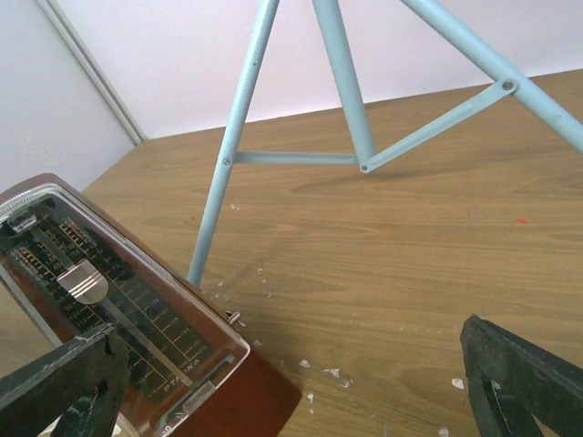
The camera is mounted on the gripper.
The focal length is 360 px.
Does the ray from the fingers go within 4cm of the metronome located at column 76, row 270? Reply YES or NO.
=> NO
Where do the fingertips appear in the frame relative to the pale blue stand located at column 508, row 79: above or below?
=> below
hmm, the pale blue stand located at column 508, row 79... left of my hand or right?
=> right
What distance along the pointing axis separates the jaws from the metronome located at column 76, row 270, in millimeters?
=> roughly 60mm
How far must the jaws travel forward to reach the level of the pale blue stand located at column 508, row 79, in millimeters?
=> roughly 177mm
